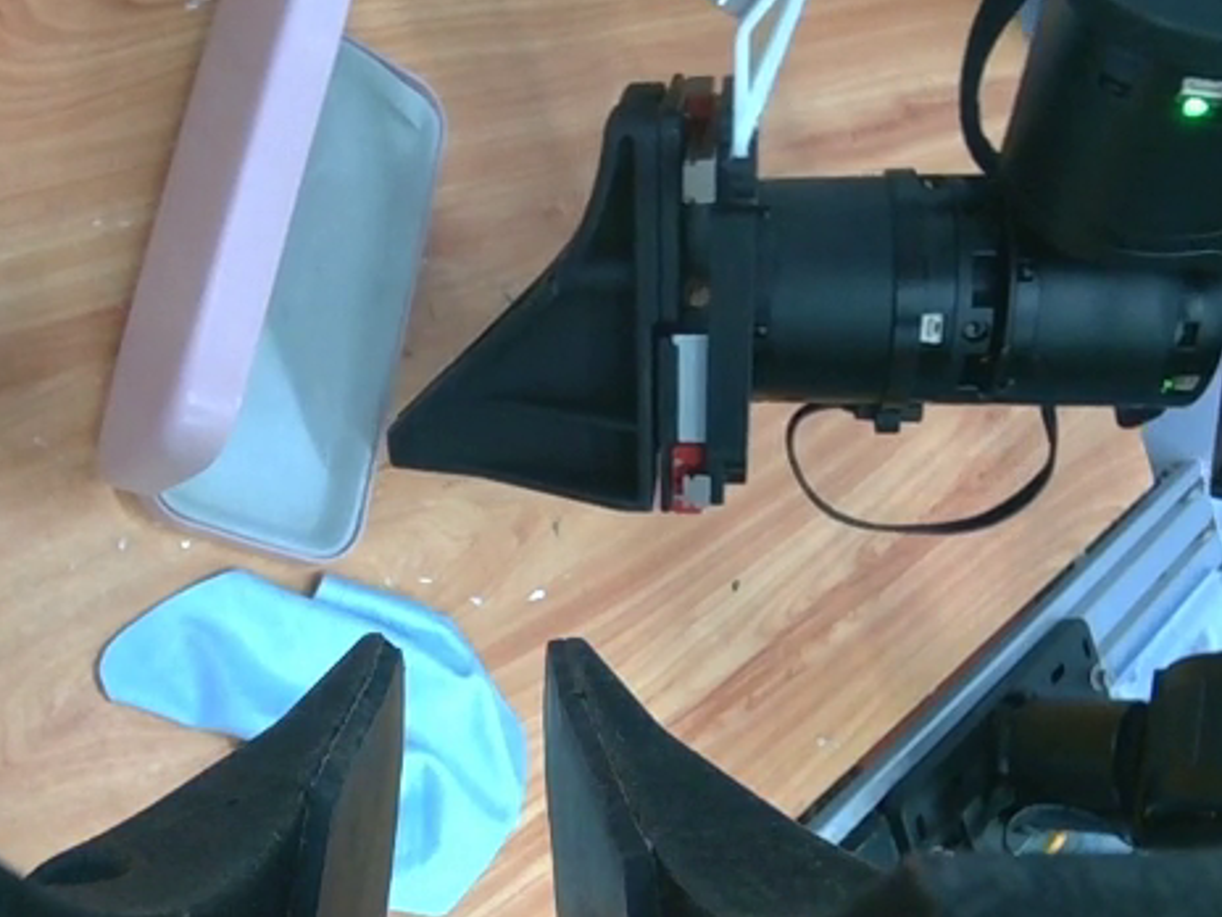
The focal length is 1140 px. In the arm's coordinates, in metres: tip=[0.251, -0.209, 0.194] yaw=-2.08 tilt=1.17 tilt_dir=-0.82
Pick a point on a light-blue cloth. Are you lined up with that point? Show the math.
Light-blue cloth: pixel (225, 654)
Spot straight below the gripper: (62, 685)
Error right in the image: about 0.043 m
Error up in the image: about 0.010 m
Image right, in the arm's axes = (cos(yaw), sin(yaw)) = (cos(-2.08), sin(-2.08)) = (-0.487, -0.873)
Image up, in the arm's axes = (-sin(yaw), cos(yaw)) = (0.873, -0.487)
Move = error right * image right + error up * image up = 0.043 * (-0.487, -0.873) + 0.010 * (0.873, -0.487) = (-0.012, -0.042) m
Goal = tip + move = (0.251, -0.209) + (-0.012, -0.042) = (0.239, -0.251) m
Length of the move = sqrt((-0.012)^2 + (-0.042)^2) = 0.044 m
Lined up (within 0.02 m)? 0.044 >= 0.02, so no
